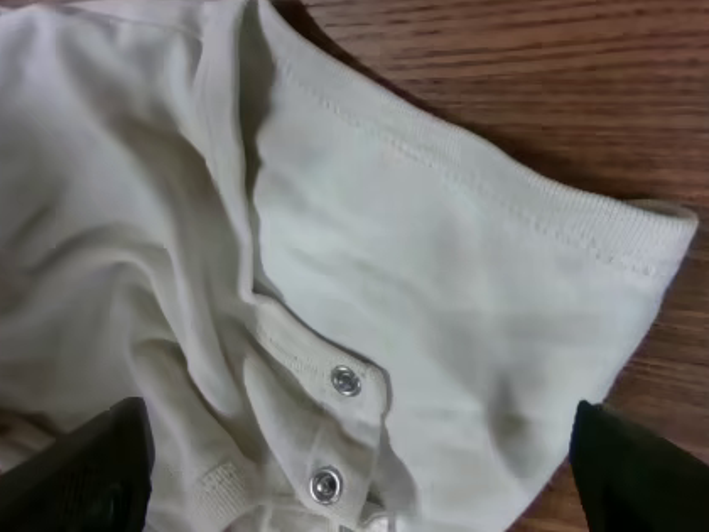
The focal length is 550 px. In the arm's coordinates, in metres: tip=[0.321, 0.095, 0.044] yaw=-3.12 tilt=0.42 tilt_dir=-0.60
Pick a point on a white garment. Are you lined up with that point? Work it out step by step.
White garment: at (250, 230)
Spot straight below the gripper: (444, 322)
Gap right in the picture ≈ -0.059 m
Gap up in the picture ≈ 0.020 m
Picture right, in the arm's axes = (cos(yaw), sin(yaw)) = (cos(-3.12), sin(-3.12)) = (-1.000, -0.022)
Picture up, in the arm's axes = (-sin(yaw), cos(yaw)) = (0.022, -1.000)
Move = gap right · picture right + gap up · picture up = -0.059 · (-1.000, -0.022) + 0.020 · (0.022, -1.000) = (0.059, -0.019) m
Target = tip + move = (0.321, 0.095) + (0.059, -0.019) = (0.380, 0.076) m
Length of the move = √(0.059² + (-0.019)²) = 0.062 m
Lined up (within 0.02 m)? 0.062 ≥ 0.02, so no
